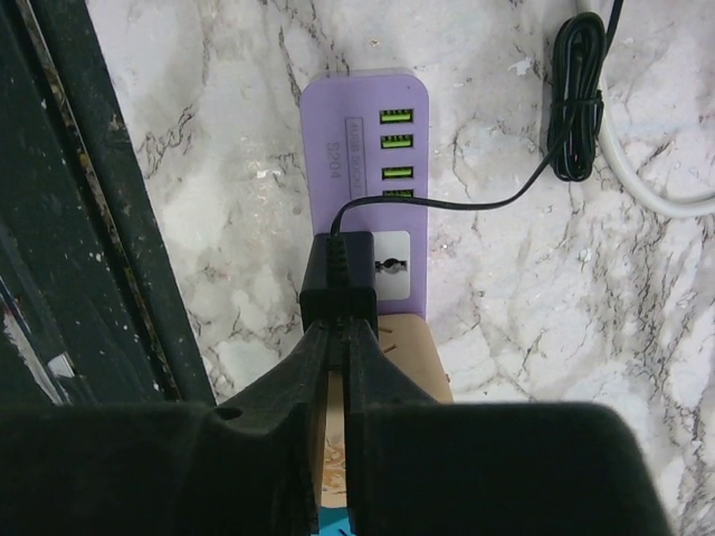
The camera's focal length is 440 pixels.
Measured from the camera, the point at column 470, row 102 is 7.5in away.
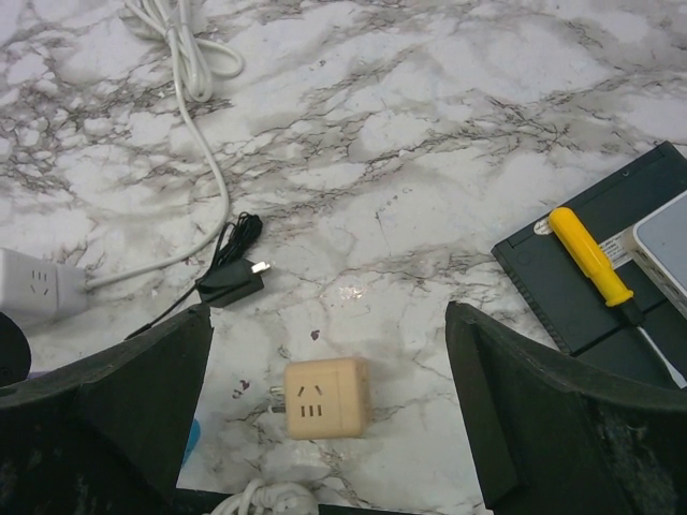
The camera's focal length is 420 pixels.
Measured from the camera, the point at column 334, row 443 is 14.0in away.
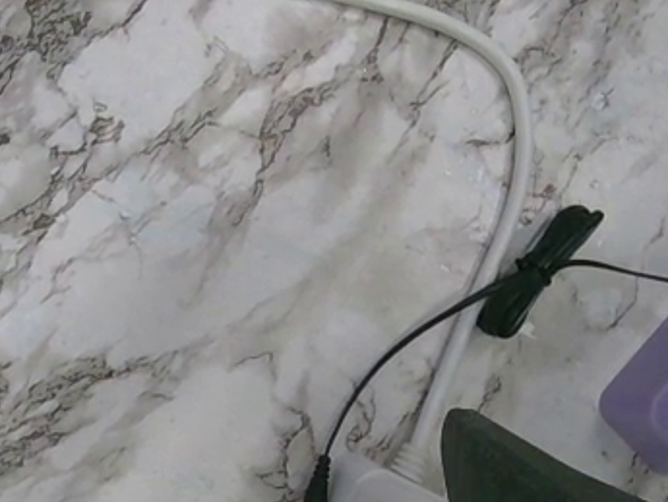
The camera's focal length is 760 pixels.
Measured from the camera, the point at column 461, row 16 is 12.9in away.
